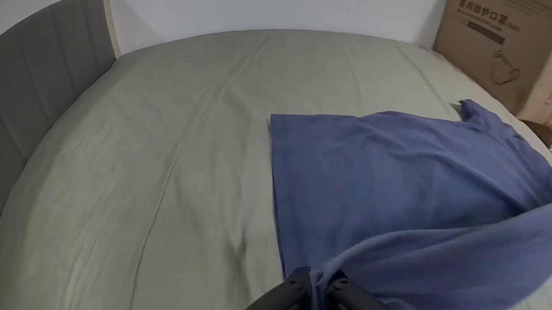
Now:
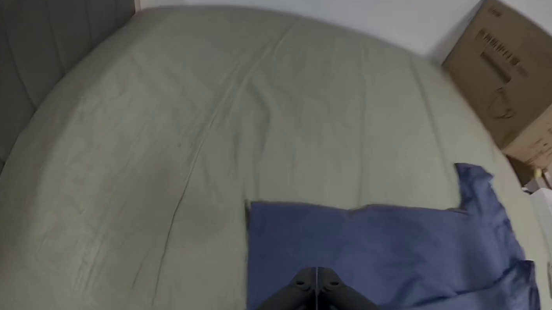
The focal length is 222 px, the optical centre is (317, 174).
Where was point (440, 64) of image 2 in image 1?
[431, 47]
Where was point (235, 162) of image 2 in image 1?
[212, 173]
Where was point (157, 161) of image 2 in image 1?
[130, 187]
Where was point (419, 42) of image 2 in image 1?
[403, 31]
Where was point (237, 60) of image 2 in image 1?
[214, 76]
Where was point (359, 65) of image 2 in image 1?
[345, 58]
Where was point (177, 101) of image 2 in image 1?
[152, 125]
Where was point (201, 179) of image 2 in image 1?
[174, 199]
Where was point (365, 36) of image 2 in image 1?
[346, 34]
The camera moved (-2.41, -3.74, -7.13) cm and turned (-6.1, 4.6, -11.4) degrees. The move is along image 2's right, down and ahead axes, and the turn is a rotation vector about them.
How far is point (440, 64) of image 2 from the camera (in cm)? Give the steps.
Match in image 1: (431, 47)
Lens distortion: too large to triangulate
Depth ≈ 95.5 cm
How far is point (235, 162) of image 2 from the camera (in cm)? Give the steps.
Match in image 1: (212, 173)
Lens distortion: too large to triangulate
Depth ≈ 31.5 cm
